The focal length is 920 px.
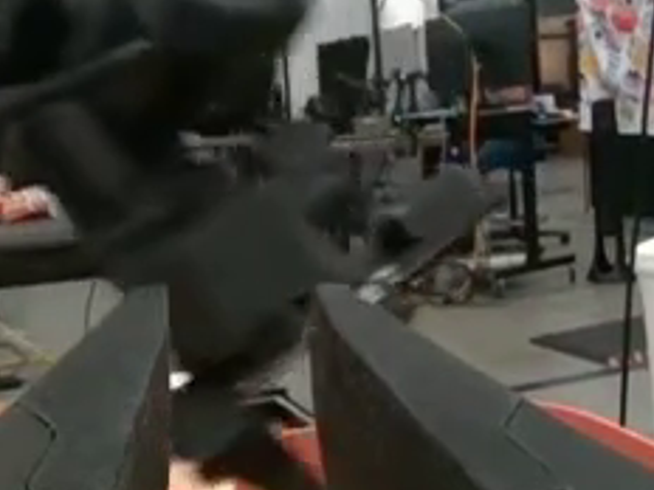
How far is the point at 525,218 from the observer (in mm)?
4690

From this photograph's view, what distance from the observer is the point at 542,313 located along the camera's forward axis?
409.3 cm

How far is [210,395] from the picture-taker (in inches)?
12.03

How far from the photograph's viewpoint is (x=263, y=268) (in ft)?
1.008

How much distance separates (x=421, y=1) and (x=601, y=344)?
2.095 meters

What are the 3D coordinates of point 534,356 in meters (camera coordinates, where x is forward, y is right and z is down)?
(3.532, 0.725, 0.392)

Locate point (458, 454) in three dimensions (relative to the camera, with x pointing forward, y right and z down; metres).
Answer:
(0.070, 0.009, 0.015)

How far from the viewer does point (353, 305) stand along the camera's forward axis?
102 millimetres

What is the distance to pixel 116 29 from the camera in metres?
0.295

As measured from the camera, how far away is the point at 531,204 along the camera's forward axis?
4.703 m

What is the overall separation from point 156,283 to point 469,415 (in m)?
0.240

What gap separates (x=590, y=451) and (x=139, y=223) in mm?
252

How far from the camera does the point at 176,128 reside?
1.044ft

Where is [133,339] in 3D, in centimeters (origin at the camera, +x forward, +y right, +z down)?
(8.9, -1.9, 0.9)

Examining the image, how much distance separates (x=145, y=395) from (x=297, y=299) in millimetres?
235

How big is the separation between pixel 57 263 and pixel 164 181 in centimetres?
79.1

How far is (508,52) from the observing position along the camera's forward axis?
4.558m

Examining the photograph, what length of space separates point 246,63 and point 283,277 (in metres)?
0.072
